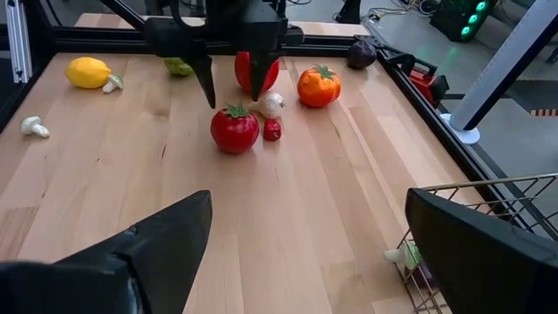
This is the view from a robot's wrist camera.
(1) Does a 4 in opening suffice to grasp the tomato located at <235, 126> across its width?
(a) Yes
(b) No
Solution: a
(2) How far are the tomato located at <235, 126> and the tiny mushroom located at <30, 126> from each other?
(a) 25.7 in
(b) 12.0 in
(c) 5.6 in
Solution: b
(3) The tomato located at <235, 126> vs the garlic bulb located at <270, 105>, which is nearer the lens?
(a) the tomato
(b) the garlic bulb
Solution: a
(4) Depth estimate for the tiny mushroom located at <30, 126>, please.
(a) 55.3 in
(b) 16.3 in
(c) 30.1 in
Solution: b
